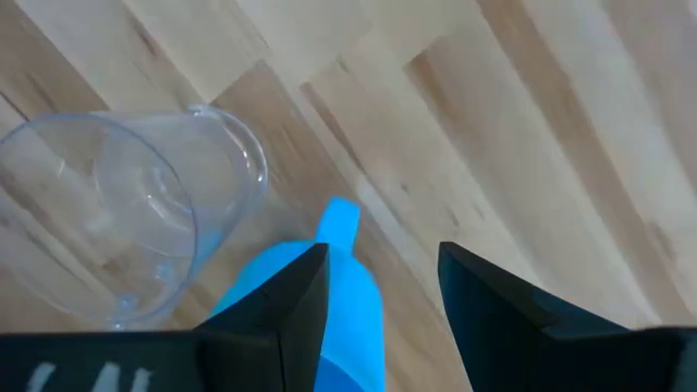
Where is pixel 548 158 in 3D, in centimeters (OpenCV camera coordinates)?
(9.9, -2.0, 17.9)

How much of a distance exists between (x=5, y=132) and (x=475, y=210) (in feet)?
0.848

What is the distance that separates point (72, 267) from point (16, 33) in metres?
0.131

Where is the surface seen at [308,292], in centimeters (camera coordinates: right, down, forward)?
(-0.9, 2.0, 7.4)

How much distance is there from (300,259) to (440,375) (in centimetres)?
17.9

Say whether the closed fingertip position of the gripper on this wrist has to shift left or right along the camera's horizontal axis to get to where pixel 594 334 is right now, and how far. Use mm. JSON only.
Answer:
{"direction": "right", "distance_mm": 27}

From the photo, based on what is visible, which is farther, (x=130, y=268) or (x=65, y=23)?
(x=130, y=268)

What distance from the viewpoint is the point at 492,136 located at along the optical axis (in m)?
0.177

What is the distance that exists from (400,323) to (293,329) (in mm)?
164

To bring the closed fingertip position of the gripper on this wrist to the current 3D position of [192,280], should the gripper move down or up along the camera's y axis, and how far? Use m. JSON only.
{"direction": "down", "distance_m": 0.031}

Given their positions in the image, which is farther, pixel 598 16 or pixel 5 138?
pixel 5 138

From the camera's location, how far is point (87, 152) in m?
0.191

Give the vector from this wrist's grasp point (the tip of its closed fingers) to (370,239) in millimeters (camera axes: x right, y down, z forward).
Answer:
(-1, 4, 89)

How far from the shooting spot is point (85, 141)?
190 millimetres

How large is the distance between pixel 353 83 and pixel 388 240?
86mm

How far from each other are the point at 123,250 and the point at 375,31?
0.189 metres

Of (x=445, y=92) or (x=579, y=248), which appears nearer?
(x=445, y=92)

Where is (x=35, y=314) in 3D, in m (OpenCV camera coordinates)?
(-0.207, 0.075, 0.227)

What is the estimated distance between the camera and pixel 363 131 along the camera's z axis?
18.0 centimetres

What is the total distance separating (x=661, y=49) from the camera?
0.160 metres

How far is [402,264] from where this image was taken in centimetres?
20.2

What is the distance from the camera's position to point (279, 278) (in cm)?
7.9

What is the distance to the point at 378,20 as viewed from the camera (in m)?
0.164

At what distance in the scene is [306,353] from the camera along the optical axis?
0.075m

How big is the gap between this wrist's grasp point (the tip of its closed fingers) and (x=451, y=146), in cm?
9.2
